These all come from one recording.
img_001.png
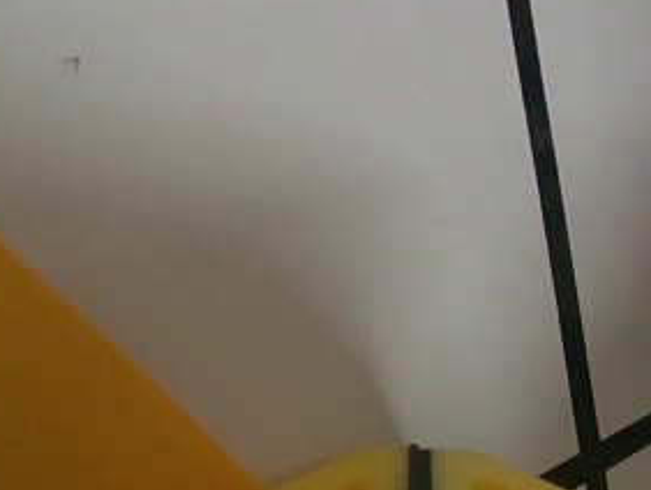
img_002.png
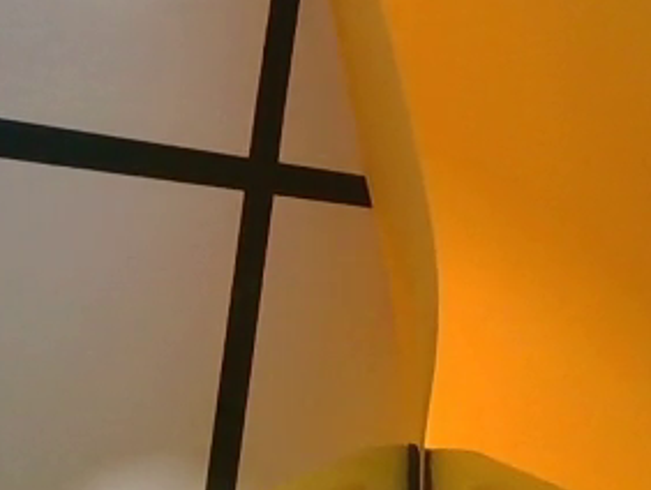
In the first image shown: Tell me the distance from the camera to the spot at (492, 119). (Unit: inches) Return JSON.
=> {"result_in": 4.2}
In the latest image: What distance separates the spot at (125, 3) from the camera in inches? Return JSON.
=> {"result_in": 3.9}
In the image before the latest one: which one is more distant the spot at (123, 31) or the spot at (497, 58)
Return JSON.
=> {"result": "spot at (497, 58)"}
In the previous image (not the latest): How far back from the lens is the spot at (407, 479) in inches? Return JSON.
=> {"result_in": 3.3}
